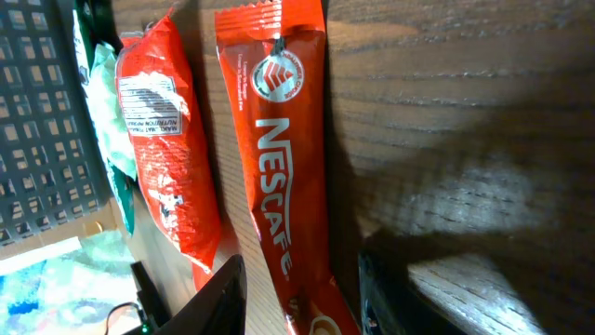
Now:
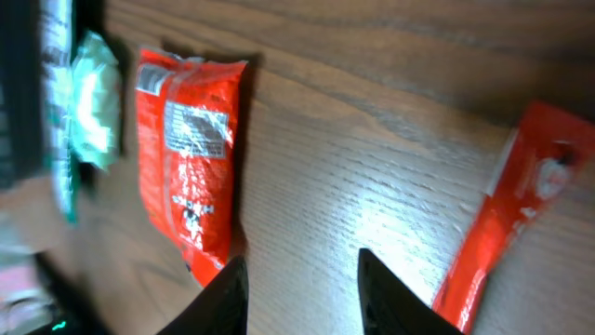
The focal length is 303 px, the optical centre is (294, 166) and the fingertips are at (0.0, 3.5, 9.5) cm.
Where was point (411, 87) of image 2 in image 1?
out of view
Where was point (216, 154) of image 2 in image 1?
[170, 130]
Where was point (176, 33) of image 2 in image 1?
[147, 11]
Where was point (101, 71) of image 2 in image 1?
[103, 74]
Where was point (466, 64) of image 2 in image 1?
out of view
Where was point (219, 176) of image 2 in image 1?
[180, 157]
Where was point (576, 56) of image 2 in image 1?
out of view
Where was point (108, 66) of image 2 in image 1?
[106, 68]
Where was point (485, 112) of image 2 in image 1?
out of view
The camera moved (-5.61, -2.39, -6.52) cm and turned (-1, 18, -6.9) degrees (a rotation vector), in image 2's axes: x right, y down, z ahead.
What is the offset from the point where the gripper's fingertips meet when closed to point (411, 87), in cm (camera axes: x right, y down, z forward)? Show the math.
Match in image 1: out of view, so can't triangulate
Depth ≈ 13.8 cm
Right of the camera = (x − centre x) × depth / focal length = (411 − 294) × 13.8 / 303 = 5.3 cm
Down from the camera = (y − centre y) × depth / focal length = (87 − 166) × 13.8 / 303 = -3.6 cm
From the fingertips = (right, down, depth) − fingertips = (5.3, -3.6, 13.8) − (0.0, 3.5, 9.5) = (5.3, -7.1, 4.3) cm
Between the fingers? no
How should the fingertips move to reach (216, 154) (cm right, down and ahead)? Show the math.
Match in image 1: (170, 130)
Lens distortion: small
Without the rotation = (170, 130) rotated by (1, -18, 6.9) degrees = (44, 92)
Shift in x = 44 − 216 = -172 px
Pixels from centre = 44 − 294 = -250 px
Depth = (focal length × move right − pixels from centre × move ahead) / shift = (303 × (-5.61) − (-250) × (-6.52)) / (-172) = (-1699.83 − 1630) / (-172) = -3329.83 / (-172) = 19.4 cm
Right of the camera = (x − centre x) × depth / focal length = (216 − 294) × 19.4 / 303 = -5.0 cm
Down from the camera = (y − centre y) × depth / focal length = (154 − 166) × 19.4 / 303 = -0.8 cm
From the fingertips = (right, down, depth) − fingertips = (-5.0, -0.8, 19.4) − (0.0, 3.5, 9.5) = (-5.0, -4.3, 9.9) cm
Between the fingers? no
